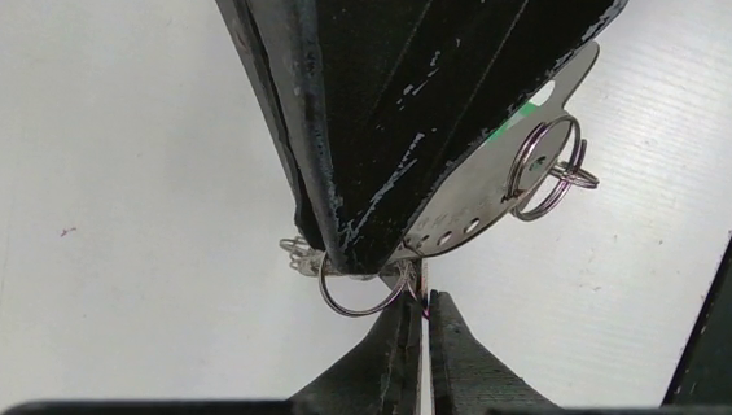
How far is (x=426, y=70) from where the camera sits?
0.098 metres

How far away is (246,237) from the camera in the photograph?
37.2 centimetres

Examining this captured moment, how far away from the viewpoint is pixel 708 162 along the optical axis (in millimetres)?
323

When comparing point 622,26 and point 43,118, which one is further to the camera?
point 43,118

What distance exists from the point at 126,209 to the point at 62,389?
0.141 m

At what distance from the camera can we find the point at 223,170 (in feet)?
1.200

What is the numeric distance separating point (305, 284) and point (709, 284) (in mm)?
261

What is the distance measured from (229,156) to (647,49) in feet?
0.853

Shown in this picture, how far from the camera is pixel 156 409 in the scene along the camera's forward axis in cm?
3.5

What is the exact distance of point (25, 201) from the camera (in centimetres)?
38.7

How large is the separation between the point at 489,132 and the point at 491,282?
0.856 feet

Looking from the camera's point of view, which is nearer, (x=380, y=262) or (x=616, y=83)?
(x=380, y=262)

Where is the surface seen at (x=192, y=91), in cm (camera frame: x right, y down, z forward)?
(-10.4, -7.0, 36.0)

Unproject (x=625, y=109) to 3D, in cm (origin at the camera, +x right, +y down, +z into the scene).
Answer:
(15.5, -5.9, 32.5)

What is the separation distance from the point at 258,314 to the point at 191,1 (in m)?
0.196

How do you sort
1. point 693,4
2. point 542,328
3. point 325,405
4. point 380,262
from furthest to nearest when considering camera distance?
point 542,328 → point 693,4 → point 380,262 → point 325,405

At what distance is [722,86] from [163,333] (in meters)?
0.388

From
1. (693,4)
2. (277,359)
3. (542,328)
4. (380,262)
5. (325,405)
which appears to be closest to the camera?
(325,405)

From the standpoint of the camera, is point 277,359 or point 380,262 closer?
point 380,262

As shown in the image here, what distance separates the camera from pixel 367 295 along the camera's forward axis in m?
0.368

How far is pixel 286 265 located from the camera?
371mm

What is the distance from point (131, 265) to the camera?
0.386 metres

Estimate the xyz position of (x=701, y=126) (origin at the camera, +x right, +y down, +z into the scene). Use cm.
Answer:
(20.2, -4.9, 32.0)
